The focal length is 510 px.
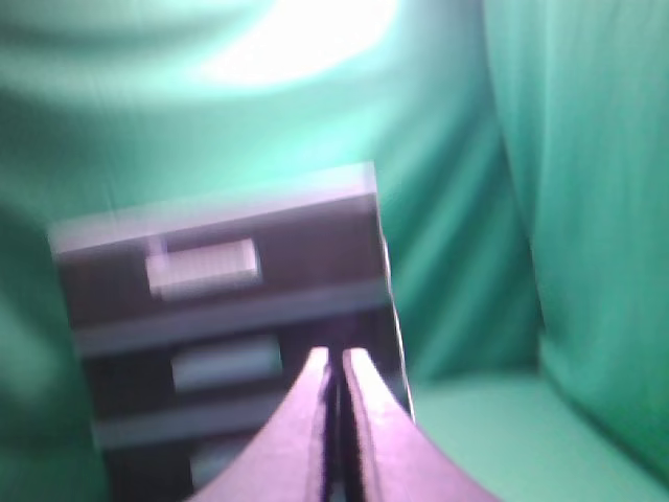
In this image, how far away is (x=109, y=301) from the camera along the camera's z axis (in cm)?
51.8

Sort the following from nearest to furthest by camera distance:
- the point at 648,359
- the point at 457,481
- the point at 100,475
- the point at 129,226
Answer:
the point at 457,481, the point at 648,359, the point at 129,226, the point at 100,475

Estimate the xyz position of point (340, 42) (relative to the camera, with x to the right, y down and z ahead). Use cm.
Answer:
(0.4, -24.9, 67.5)

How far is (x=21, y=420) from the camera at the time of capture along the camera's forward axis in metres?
0.794

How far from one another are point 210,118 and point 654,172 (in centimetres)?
52.5

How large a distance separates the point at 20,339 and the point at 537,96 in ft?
2.624

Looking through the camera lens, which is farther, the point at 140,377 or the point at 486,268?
the point at 486,268

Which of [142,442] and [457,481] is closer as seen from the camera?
[457,481]

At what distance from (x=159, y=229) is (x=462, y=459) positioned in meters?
0.376

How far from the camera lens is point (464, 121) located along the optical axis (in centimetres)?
69.2

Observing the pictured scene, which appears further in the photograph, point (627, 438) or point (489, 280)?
point (489, 280)

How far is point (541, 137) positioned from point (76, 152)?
61.1cm

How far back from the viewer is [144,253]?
1.663ft

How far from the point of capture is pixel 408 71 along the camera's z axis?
0.678 metres

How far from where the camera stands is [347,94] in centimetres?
68.5

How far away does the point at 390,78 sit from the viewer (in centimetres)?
68.0

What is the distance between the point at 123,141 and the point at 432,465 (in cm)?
72.8

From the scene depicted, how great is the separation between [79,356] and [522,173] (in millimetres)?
561

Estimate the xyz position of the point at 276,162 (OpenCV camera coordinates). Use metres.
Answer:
(-0.083, -0.095, 0.704)

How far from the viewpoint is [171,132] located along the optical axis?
2.318ft

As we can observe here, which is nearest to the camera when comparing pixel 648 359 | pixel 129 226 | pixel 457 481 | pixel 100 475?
pixel 457 481

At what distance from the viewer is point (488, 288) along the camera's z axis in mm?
716

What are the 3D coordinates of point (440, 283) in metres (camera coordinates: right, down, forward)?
(0.147, 0.074, 0.728)
